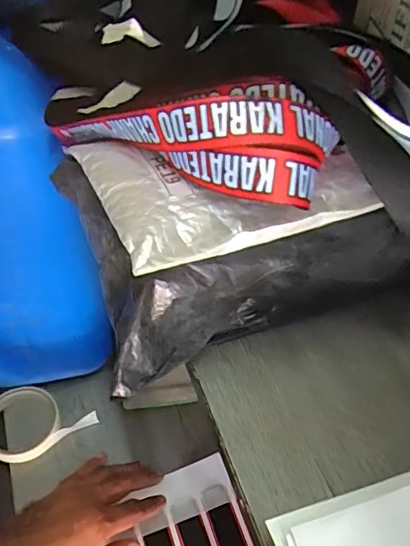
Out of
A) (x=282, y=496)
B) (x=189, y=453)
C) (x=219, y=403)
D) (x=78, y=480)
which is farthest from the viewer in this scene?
(x=189, y=453)

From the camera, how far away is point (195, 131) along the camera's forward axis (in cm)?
26.4

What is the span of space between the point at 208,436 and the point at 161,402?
2.71 inches

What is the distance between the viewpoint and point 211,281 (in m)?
0.293

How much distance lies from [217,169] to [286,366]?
0.150 m

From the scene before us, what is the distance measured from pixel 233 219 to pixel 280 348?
4.55 inches

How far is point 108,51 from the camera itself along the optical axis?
15.18 inches

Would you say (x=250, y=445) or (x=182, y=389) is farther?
(x=182, y=389)

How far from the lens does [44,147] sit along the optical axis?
1.339 feet

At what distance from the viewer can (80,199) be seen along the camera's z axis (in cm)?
34.3

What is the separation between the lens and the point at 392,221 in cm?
32.1

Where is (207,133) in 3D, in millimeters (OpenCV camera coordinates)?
(1, -69, 259)

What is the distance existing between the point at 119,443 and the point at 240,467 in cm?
35.4

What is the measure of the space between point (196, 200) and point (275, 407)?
14.0cm

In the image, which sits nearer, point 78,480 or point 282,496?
point 282,496

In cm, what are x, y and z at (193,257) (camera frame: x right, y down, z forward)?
(-0.6, -0.8, 26.9)

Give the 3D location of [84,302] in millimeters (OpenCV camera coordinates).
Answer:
(-126, 31, 545)

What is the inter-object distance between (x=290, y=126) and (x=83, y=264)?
12.34 inches

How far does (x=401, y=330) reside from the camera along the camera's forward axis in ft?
1.227

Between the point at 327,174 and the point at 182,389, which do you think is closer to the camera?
the point at 327,174

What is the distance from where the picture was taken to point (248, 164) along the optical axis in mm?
255

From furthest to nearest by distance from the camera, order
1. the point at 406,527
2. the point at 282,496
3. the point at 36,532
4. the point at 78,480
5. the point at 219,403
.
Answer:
the point at 78,480, the point at 36,532, the point at 219,403, the point at 282,496, the point at 406,527

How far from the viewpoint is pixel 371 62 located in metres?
0.341
